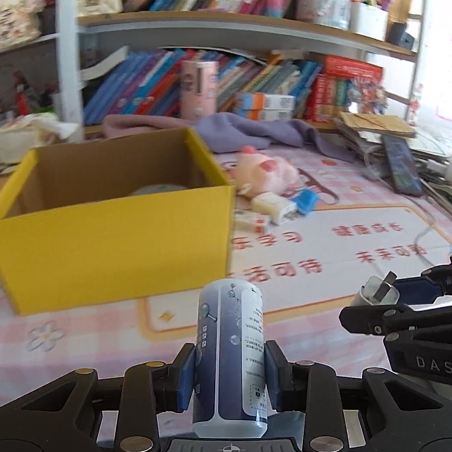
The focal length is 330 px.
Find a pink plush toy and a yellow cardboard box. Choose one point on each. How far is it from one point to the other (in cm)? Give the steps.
Pink plush toy: at (257, 174), depth: about 46.4 cm
Yellow cardboard box: at (66, 233), depth: about 25.5 cm
Difference across the image: about 21.1 cm
Depth difference = 46.4 - 25.5 = 20.9 cm
Total distance = sqrt(difference across the image^2 + depth difference^2) = sqrt(21.1^2 + 20.9^2) = 29.7 cm
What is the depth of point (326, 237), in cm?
44.7
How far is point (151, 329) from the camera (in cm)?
30.0
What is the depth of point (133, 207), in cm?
26.1
